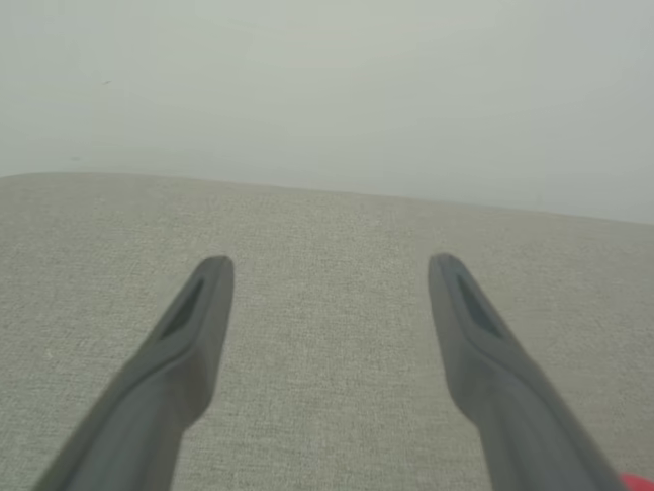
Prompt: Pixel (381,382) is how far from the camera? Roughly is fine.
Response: Approximately 12 inches.

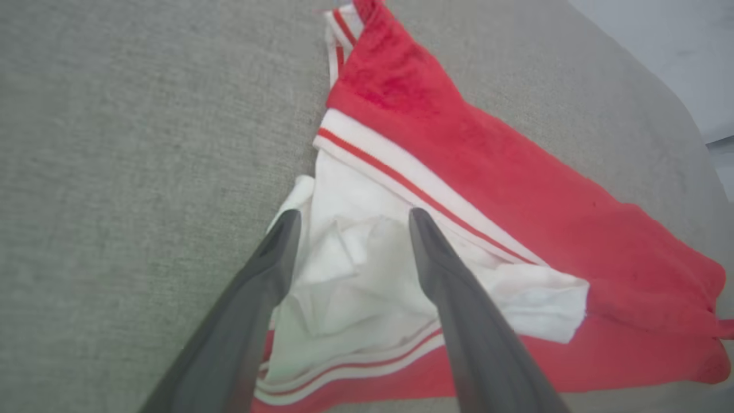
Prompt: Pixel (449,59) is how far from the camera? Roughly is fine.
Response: Approximately 8 inches.

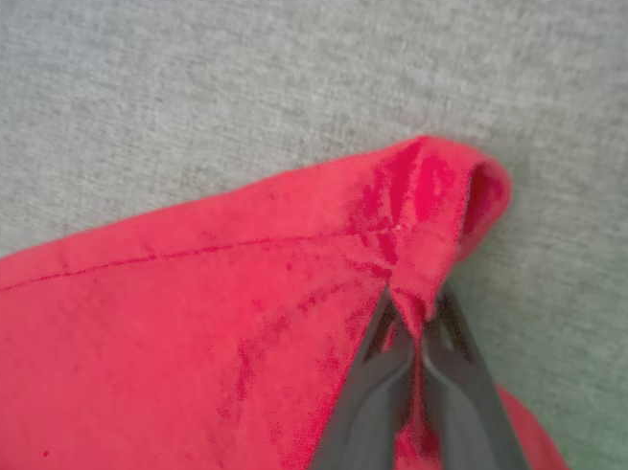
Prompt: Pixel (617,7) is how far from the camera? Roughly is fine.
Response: Approximately 3 inches.

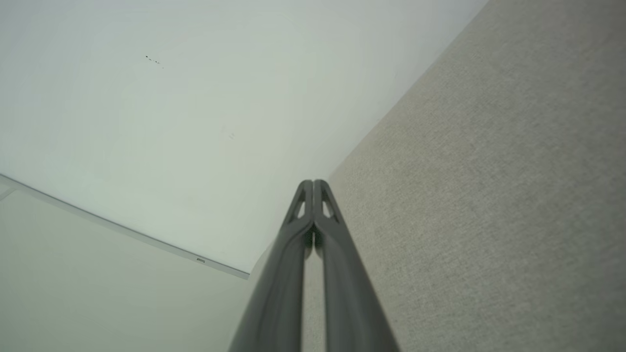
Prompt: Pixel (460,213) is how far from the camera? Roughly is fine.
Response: Approximately 8 inches.

